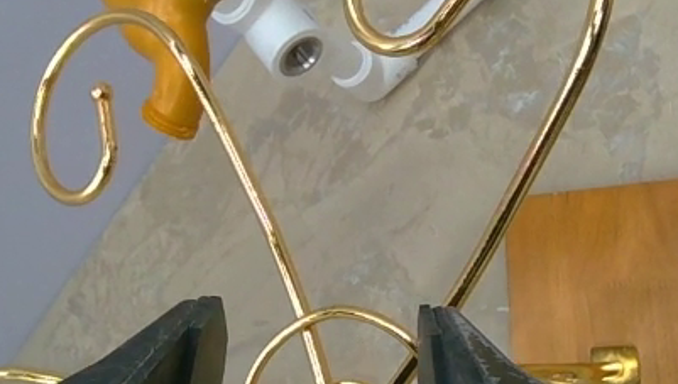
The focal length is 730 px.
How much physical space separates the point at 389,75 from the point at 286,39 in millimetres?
140

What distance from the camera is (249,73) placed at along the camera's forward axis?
0.613 m

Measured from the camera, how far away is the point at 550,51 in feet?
1.589

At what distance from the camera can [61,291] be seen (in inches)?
26.81

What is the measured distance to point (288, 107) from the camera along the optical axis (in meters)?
0.587

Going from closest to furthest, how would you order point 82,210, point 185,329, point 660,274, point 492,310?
point 185,329 → point 660,274 → point 492,310 → point 82,210

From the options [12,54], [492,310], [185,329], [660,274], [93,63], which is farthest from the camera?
[93,63]

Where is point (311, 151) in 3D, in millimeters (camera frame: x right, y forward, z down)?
(-21, 566, -31)

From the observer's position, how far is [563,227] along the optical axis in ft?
1.442

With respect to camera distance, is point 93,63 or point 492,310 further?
point 93,63

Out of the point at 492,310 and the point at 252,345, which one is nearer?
the point at 492,310

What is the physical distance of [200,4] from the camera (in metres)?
0.241

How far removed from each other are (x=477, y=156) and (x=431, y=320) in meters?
0.376

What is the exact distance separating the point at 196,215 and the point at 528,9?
311 millimetres

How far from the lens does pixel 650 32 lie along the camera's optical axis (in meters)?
0.454

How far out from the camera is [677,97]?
0.438 meters

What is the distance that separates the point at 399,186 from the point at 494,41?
0.121m

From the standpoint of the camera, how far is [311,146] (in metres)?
0.567

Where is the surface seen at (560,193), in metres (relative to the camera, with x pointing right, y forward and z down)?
(0.136, 0.444, 0.001)

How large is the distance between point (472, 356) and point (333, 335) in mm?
428

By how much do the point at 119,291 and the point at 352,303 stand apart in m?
0.234

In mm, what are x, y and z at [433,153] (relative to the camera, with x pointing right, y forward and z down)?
(67, 514, -27)

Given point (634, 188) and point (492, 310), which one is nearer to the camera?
point (634, 188)
